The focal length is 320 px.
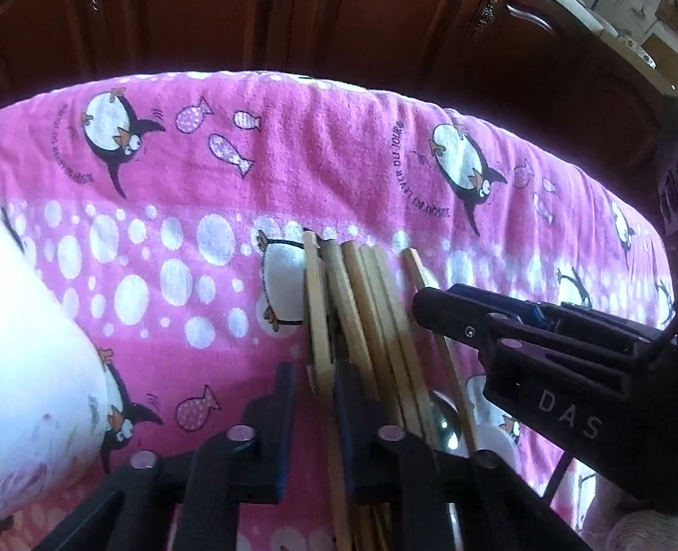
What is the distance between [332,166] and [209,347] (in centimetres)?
10.2

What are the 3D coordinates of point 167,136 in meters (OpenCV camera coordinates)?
(-0.082, -0.071, 0.130)

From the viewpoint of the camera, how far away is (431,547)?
0.040m

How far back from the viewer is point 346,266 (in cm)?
14.6

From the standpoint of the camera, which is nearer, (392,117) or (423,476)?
(423,476)

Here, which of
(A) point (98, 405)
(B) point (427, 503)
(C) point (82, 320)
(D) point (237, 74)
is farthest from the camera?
(D) point (237, 74)

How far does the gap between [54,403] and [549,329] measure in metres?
0.190

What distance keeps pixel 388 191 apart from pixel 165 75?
5.47 inches

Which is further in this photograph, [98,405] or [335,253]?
[335,253]

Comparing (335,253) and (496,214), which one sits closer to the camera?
(335,253)

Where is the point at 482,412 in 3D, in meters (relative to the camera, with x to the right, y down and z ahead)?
(0.076, 0.069, 0.141)

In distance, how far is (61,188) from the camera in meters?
0.119

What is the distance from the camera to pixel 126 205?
0.132 metres

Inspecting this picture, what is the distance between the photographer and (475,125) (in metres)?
0.164

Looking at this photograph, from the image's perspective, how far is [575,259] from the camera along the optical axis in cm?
18.8

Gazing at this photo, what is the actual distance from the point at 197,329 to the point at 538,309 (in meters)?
0.156

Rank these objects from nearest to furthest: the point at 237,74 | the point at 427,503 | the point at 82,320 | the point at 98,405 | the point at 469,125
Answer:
the point at 427,503 → the point at 98,405 → the point at 82,320 → the point at 237,74 → the point at 469,125

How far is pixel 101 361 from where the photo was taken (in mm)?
108

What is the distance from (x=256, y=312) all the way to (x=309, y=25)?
0.672 m

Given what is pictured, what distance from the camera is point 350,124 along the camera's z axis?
14.6cm

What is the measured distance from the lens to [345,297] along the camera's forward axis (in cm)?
13.6

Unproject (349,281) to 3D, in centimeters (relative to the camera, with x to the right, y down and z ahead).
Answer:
(0.5, 0.3, 14.1)

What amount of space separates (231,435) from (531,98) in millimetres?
1059
